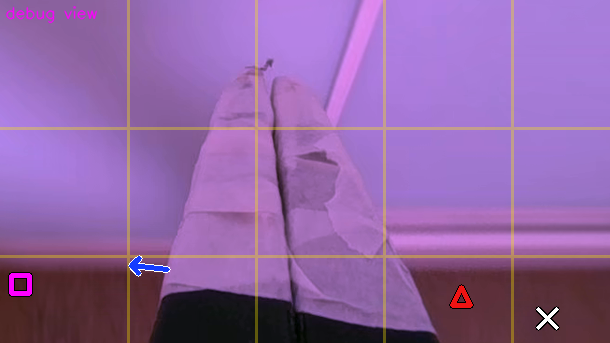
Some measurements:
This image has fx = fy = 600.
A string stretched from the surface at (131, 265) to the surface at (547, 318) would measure 55.5 cm.
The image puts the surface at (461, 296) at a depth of 85.5 cm.
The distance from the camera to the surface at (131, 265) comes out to 79.7 cm.
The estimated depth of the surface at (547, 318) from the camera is 86.4 cm.
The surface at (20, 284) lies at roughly 76.7 cm from the camera.
